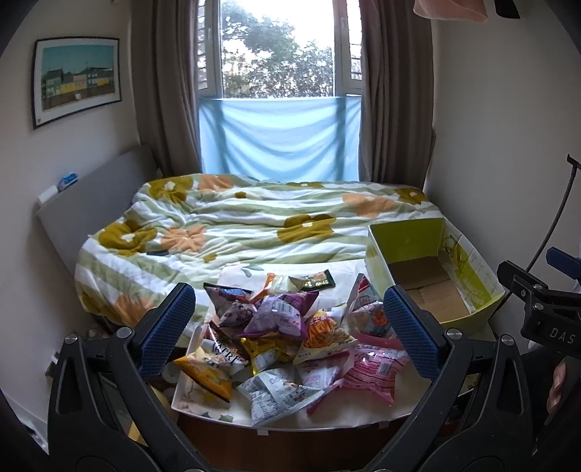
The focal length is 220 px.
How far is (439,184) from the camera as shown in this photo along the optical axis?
4.319ft

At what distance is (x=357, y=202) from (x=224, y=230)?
72.1 centimetres

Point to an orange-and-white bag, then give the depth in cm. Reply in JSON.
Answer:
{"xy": [325, 336], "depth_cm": 34.6}

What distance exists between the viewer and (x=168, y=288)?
78.0cm

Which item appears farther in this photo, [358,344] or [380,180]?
[380,180]

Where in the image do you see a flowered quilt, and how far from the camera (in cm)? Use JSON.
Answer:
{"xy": [261, 225], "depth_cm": 112.8}

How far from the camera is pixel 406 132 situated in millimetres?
1410

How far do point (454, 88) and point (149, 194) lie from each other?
201.1cm

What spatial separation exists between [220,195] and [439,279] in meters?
1.207

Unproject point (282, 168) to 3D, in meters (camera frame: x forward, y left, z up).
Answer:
(1.764, 0.067, 0.429)

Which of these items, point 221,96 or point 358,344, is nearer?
point 358,344

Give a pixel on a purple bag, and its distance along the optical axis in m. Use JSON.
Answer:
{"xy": [278, 320], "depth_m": 0.360}

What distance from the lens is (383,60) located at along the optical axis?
1104mm

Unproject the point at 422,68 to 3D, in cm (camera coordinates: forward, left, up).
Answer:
(111.6, -93.8, 109.8)

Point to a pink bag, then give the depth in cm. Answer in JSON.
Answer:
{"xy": [374, 370], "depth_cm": 28.4}

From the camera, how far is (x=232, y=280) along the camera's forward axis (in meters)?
0.571

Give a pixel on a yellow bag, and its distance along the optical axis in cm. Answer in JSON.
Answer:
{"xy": [203, 374], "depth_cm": 30.3}

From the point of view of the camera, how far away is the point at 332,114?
1535 millimetres

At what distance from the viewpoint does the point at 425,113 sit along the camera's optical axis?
1.272 metres

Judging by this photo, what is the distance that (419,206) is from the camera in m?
1.193

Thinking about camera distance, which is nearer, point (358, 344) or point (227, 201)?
point (358, 344)

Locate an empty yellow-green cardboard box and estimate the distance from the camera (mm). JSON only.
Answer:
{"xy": [436, 280], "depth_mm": 497}

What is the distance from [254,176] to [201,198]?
1.983ft
